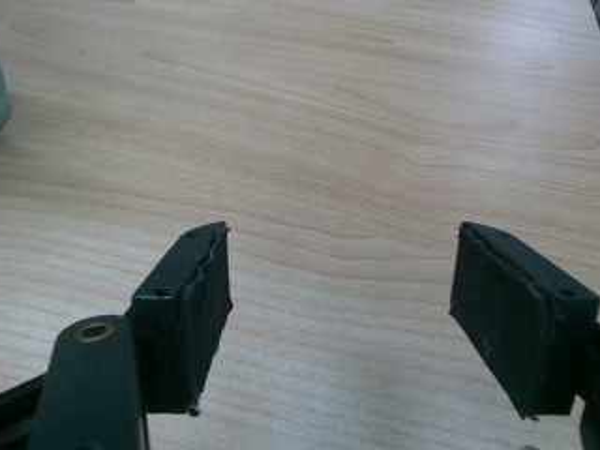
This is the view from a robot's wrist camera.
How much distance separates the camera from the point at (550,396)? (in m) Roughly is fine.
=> 0.07 m
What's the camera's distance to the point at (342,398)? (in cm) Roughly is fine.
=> 13 cm
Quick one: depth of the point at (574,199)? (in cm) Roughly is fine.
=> 18 cm
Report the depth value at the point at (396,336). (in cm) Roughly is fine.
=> 14 cm
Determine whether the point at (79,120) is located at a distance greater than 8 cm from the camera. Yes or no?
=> Yes
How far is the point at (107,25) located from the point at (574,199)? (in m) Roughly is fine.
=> 0.28 m
